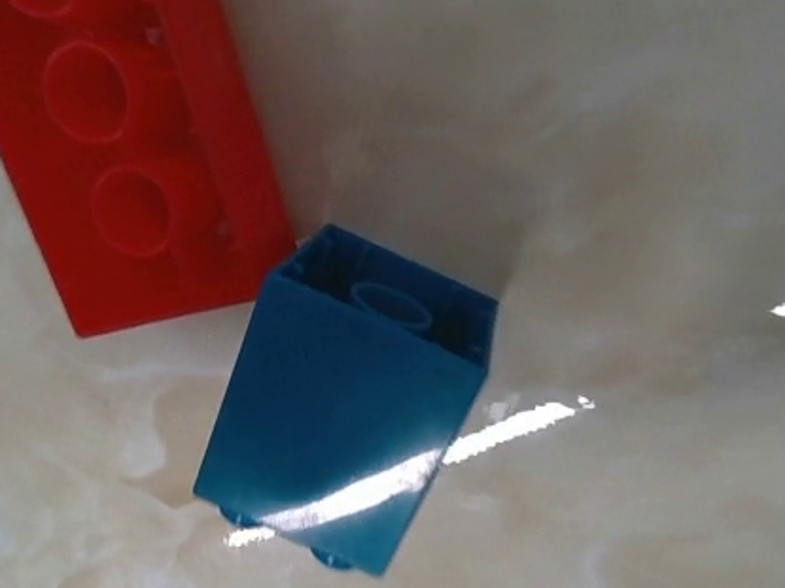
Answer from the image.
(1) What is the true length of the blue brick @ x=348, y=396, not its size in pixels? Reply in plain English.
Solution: The maximum extent of the blue brick @ x=348, y=396 is roughly 0.048 m.
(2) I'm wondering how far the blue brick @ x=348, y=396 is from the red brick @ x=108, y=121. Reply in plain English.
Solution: The actual distance between the red brick @ x=108, y=121 and the blue brick @ x=348, y=396 is close to 0.050 m.
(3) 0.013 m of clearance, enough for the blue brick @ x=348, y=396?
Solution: no
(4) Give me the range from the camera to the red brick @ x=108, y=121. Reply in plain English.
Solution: The camera sees the red brick @ x=108, y=121 at a depth of 0.101 m.
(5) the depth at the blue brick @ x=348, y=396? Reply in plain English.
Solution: The blue brick @ x=348, y=396 has a depth from the camera of 0.101 m.
